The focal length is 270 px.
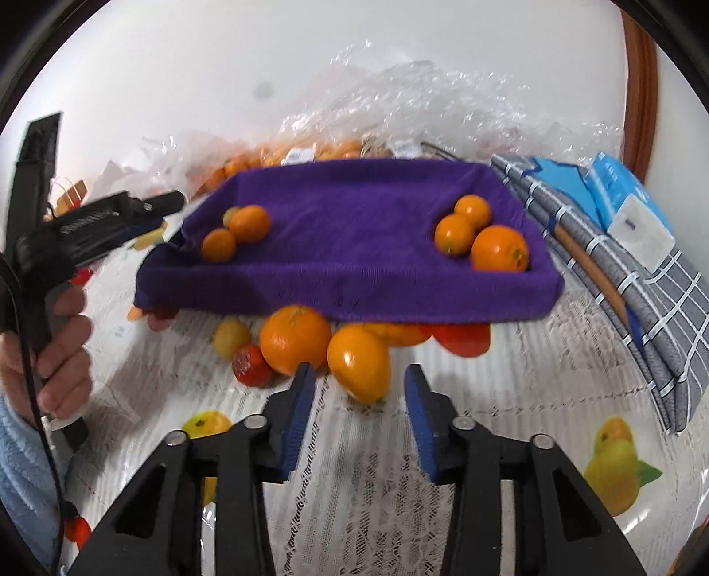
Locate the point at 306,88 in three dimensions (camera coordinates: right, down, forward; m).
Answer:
(-0.092, -0.366, 0.359)

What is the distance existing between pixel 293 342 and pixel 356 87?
0.424 m

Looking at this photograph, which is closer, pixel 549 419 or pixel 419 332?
pixel 549 419

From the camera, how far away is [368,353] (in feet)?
0.350

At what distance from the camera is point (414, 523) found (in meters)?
0.092

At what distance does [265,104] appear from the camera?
0.383m

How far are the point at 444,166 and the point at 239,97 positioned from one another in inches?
15.96

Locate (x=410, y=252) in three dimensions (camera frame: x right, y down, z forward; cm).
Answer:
(4.0, -3.9, 21.3)

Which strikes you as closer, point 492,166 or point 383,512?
point 383,512

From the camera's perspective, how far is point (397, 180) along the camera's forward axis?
0.966 ft

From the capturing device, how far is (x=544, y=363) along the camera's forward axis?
139 millimetres

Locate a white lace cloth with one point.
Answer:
(363, 478)

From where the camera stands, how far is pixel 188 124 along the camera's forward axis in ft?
1.322

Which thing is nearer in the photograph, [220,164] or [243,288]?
[243,288]

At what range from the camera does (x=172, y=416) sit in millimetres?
134

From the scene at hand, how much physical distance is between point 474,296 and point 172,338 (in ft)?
0.728

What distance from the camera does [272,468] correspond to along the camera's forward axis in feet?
0.200

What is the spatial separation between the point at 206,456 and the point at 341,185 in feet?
1.008
